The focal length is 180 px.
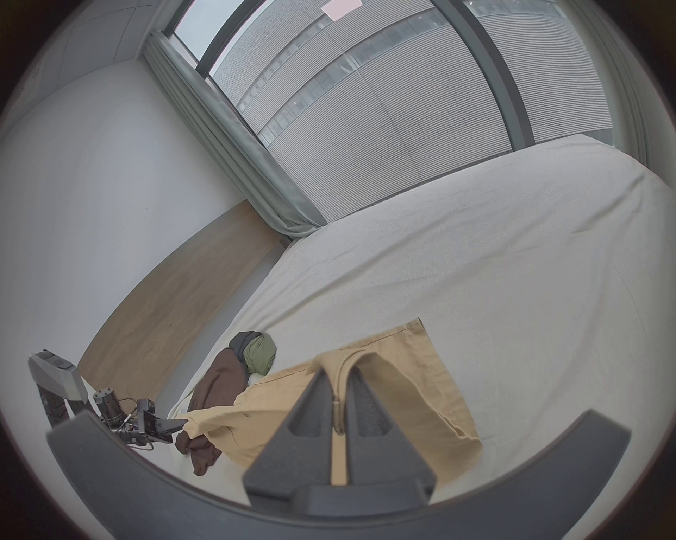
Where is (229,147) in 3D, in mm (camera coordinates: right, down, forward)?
(-693, -791, 923)

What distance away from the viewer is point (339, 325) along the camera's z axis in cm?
42.0

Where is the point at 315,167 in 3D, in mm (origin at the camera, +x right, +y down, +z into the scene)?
(-133, -646, 1052)

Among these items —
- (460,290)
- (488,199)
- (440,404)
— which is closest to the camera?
(440,404)

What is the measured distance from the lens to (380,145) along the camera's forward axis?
0.872 metres

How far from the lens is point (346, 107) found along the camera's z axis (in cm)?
77.8

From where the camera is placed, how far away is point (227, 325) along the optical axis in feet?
2.901

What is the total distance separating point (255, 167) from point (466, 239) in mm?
1198

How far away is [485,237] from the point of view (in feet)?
1.124

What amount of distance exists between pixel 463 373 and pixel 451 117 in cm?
110.8

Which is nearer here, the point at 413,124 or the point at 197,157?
the point at 413,124

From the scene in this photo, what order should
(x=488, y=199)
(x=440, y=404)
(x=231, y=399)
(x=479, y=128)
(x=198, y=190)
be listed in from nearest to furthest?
(x=440, y=404) → (x=231, y=399) → (x=488, y=199) → (x=479, y=128) → (x=198, y=190)

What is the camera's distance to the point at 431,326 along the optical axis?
28.5cm

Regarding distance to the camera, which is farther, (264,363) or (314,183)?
(314,183)

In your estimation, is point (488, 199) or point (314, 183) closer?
point (488, 199)

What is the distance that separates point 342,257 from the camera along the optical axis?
26.95 inches

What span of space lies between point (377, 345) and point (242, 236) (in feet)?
3.596

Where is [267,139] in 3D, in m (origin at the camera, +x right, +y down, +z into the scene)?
(-0.456, -0.854, 0.989)

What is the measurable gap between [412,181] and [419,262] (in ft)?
2.476

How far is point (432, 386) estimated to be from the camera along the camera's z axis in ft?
0.688

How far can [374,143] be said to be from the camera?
34.42 inches

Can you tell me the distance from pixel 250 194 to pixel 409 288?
1.188 metres

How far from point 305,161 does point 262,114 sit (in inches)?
17.03
